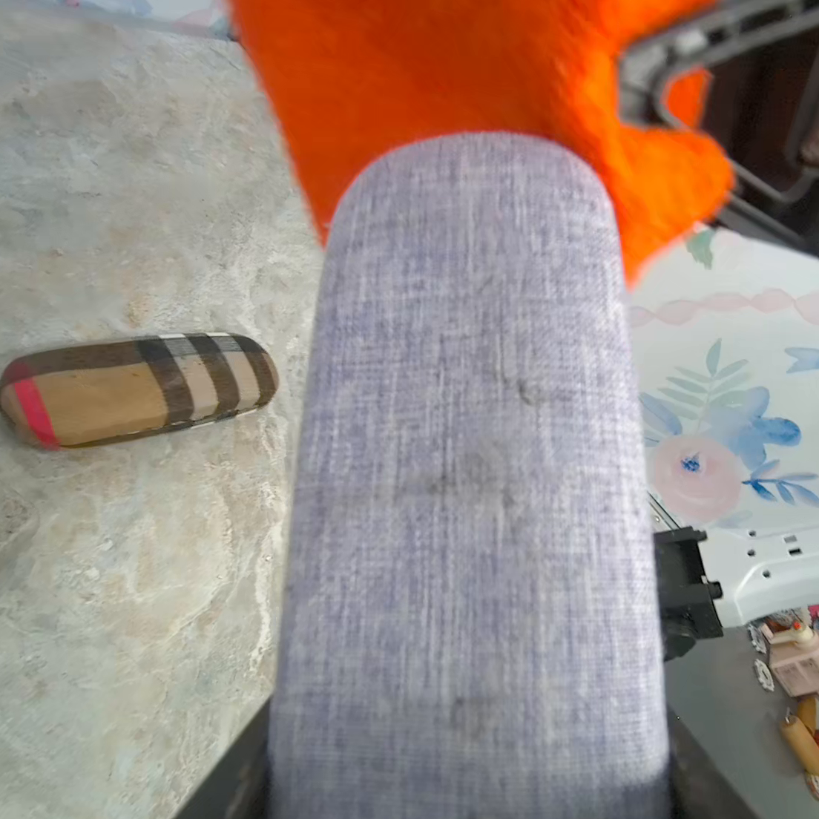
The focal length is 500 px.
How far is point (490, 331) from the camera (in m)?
0.08
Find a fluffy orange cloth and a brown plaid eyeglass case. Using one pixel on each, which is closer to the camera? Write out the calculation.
Fluffy orange cloth: pixel (396, 52), depth ≈ 10.3 cm
Brown plaid eyeglass case: pixel (84, 395), depth ≈ 28.3 cm
Compare the depths: 10.3 < 28.3
Closer to the camera: fluffy orange cloth
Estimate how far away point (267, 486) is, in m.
0.36
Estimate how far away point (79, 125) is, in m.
0.42
